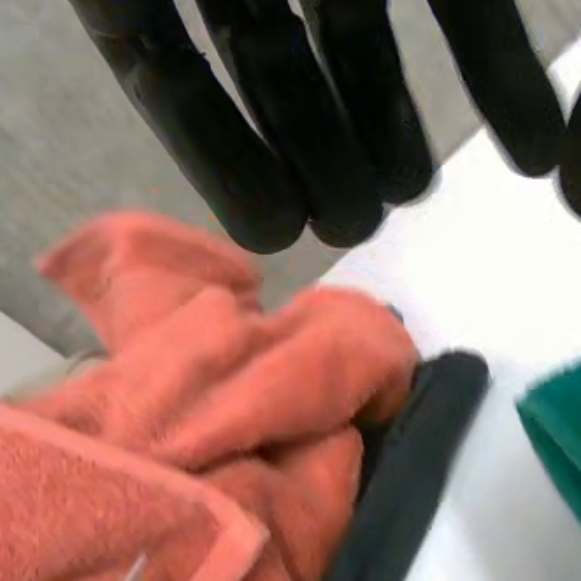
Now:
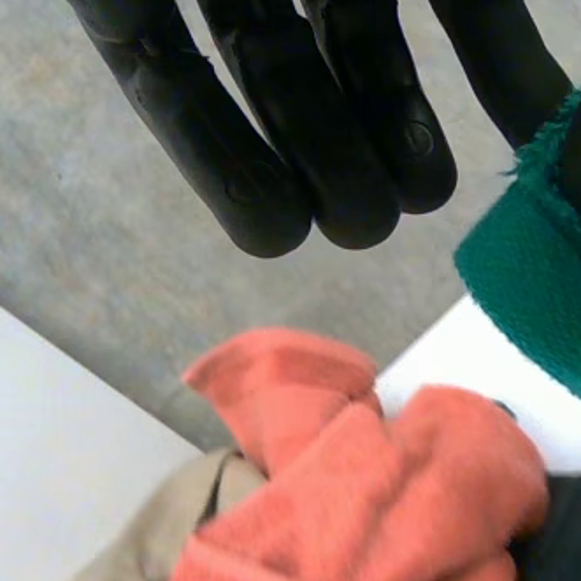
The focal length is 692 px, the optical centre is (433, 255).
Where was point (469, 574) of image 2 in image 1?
[306, 447]
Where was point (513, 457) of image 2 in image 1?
[375, 336]
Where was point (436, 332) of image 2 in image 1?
[348, 258]
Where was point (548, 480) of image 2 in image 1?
[416, 365]
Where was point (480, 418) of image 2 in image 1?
[353, 308]
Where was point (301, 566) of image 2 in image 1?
[105, 426]
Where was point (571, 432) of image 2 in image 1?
[454, 326]
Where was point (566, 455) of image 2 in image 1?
[445, 347]
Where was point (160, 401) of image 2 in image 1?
[51, 326]
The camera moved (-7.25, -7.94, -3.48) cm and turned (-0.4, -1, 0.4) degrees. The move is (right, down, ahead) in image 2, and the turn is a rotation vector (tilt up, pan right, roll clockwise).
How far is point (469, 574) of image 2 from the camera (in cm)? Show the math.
Same point in image 1: (306, 447)
Lens distortion: small
Corrected for the turn = (306, 447) rotated by (0.4, 1, -0.4) degrees = (320, 442)
Disparity in x = 320 − 469 = -149 px
Pixels from centre = 320 − 433 = -113 px
Depth = (focal length × move right − pixels from centre × move ahead) / disparity = (692 × (-7.25) − (-113) × (-3.48)) / (-149) = (-5017 − 393.24) / (-149) = -5410.24 / (-149) = 36.3 cm
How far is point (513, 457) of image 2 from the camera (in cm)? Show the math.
Same point in image 1: (375, 336)
Lens distortion: small
Corrected for the turn = (375, 336) rotated by (0.4, 1, -0.4) degrees = (388, 331)
Disparity in y = 331 − 457 = -126 px
Pixels from centre = 331 − 255 = 76 px
Depth = (focal length × move down − pixels from centre × move ahead) / disparity = (692 × (-7.94) − 76 × (-3.48)) / (-126) = (-5494.48 − (-264.48)) / (-126) = -5230 / (-126) = 41.5 cm
